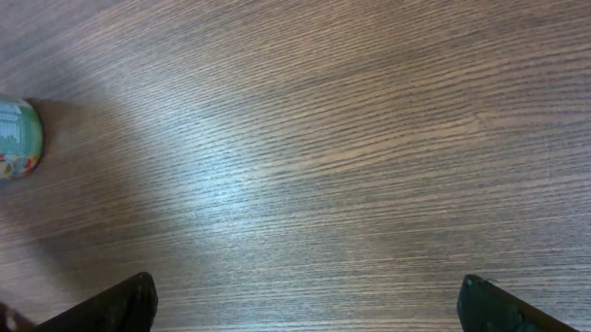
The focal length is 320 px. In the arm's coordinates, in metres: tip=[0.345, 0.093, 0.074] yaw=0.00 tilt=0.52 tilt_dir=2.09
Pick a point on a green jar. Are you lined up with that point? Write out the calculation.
Green jar: at (20, 122)
Where the gripper would land: (349, 238)
Offset right in the image ≈ -0.242 m
Offset up in the image ≈ 0.073 m
Image right, in the arm's axes = (cos(yaw), sin(yaw)) = (cos(0.00), sin(0.00)) = (1.000, 0.000)
Image up, in the arm's axes = (-sin(yaw), cos(yaw)) = (0.000, 1.000)
Move = offset right × image right + offset up × image up = -0.242 × (1.000, 0.000) + 0.073 × (0.000, 1.000) = (-0.242, 0.073) m
Goal = tip + move = (0.345, 0.093) + (-0.242, 0.073) = (0.103, 0.166) m
Distance to move = √((-0.242)² + 0.073²) = 0.253 m
Lined up (within 0.02 m)? 0.253 ≥ 0.02, so no
